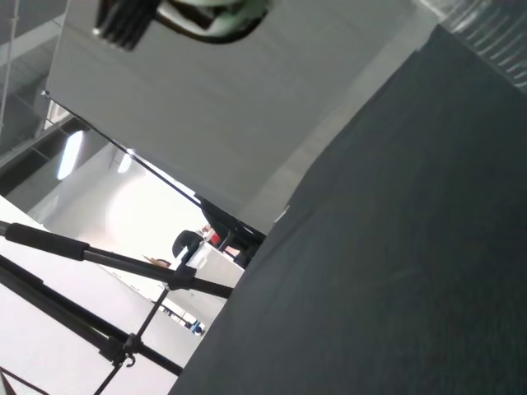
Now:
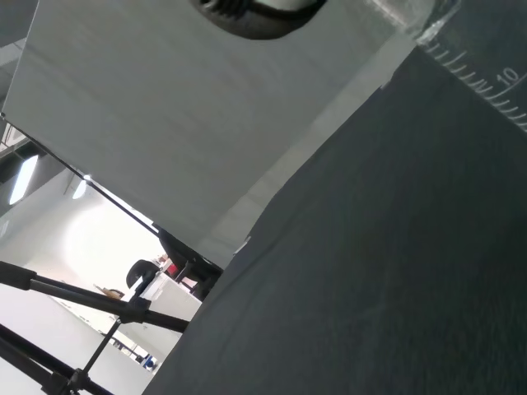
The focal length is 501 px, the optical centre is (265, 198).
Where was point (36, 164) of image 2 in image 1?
[82, 140]
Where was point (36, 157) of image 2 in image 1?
[81, 132]
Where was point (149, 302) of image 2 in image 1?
[195, 270]
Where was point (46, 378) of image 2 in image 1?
[103, 343]
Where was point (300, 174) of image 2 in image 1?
[337, 143]
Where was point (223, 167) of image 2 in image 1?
[261, 137]
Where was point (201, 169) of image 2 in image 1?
[239, 139]
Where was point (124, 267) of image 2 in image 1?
[169, 237]
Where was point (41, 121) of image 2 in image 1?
[84, 98]
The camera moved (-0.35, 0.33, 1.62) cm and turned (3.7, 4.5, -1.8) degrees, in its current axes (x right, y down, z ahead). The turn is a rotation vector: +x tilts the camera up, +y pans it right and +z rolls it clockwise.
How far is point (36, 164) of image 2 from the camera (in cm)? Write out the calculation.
In image 1: (82, 140)
Lens distortion: small
With the camera's turn undone = (82, 140) rotated by (-3.7, -4.5, 1.8) degrees = (39, 165)
Disparity in x = 39 - 36 = 3 px, too small to triangulate
Estimated depth ≈ 750.7 cm
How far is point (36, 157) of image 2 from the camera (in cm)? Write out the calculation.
In image 1: (81, 132)
Lens distortion: small
With the camera's turn undone = (81, 132) rotated by (-3.7, -4.5, 1.8) degrees = (38, 157)
Disparity in x = 38 - 36 = 2 px, too small to triangulate
Estimated depth ≈ 724.8 cm
